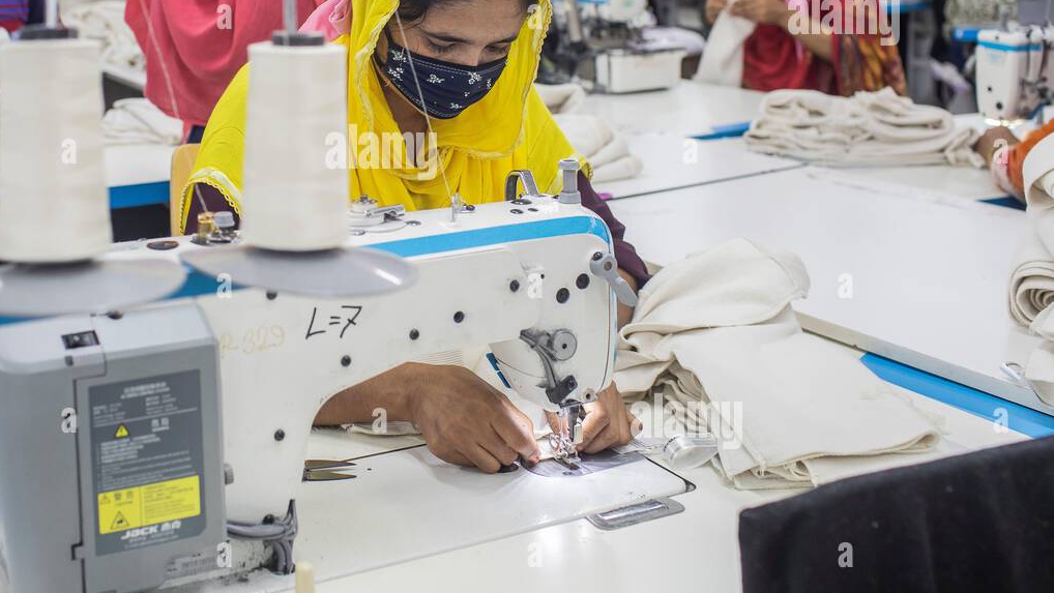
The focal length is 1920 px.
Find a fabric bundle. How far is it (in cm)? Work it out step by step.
Pixel: (761, 374)
Edges: (645, 291), (887, 461)
Size in pixels = sqrt((887 - 645)^2 + (461 - 291)^2) = 296 px
Real size ≈ 28.7 cm
Depth = focal length * real size / size in pixels = 1920 * 28.7 / 296 = 186.2 cm
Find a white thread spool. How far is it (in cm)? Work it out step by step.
Pixel: (50, 153)
Edges: (50, 40), (53, 261)
Size in pixels = sqrt((53 - 50)^2 + (261 - 40)^2) = 221 px
Real size ≈ 15.4 cm
Depth = focal length * real size / size in pixels = 1920 * 15.4 / 221 = 133.8 cm
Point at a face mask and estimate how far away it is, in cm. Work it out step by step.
Pixel: (439, 82)
Edges: (385, 73), (492, 89)
Size in pixels = sqrt((492 - 385)^2 + (89 - 73)^2) = 108 px
Real size ≈ 10.9 cm
Depth = focal length * real size / size in pixels = 1920 * 10.9 / 108 = 193.8 cm
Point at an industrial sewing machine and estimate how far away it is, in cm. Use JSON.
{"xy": [254, 381], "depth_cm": 161.7}
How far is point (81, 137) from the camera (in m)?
1.349
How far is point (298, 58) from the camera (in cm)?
138.7
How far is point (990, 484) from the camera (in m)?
1.584
